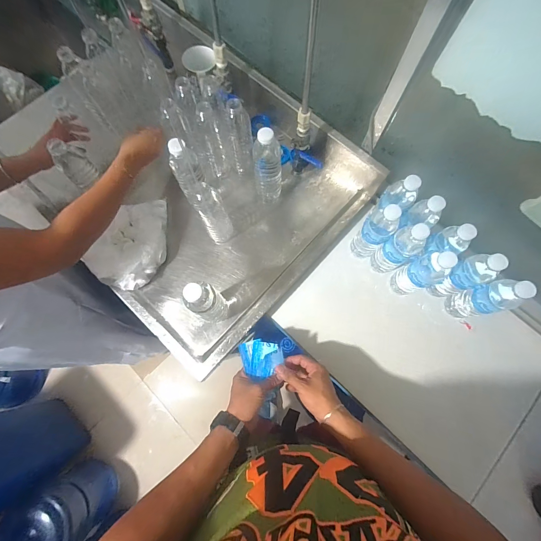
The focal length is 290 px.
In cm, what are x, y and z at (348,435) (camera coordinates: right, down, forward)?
(12.8, 27.0, 47.0)

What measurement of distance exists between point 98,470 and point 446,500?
144.5 centimetres

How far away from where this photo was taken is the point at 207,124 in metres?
0.653

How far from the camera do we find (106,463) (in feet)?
4.310

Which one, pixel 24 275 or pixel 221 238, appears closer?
pixel 24 275

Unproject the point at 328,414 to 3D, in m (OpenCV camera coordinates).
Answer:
(0.100, 0.250, 0.498)

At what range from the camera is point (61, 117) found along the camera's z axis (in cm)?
63.0

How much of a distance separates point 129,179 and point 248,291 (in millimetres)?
351

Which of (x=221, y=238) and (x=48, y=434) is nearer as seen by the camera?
(x=221, y=238)

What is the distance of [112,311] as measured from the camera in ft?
2.717

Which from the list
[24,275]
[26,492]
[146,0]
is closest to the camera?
[24,275]

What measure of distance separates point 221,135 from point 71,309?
54.9 centimetres

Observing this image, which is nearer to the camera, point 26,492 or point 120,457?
point 26,492

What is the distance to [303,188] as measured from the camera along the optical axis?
75.8cm

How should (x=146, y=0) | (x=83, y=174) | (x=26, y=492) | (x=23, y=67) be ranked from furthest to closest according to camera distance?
(x=23, y=67) → (x=26, y=492) → (x=146, y=0) → (x=83, y=174)

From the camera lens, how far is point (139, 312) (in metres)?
0.662

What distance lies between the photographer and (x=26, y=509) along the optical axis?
0.998 m

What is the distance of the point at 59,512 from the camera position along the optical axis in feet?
3.246

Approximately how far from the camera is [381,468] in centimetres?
43.1

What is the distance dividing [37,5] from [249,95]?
109.3cm

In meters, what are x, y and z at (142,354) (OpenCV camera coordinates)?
(-0.494, 0.325, 1.106)

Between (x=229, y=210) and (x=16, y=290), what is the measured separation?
455 mm

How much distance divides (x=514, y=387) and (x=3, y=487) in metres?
1.575
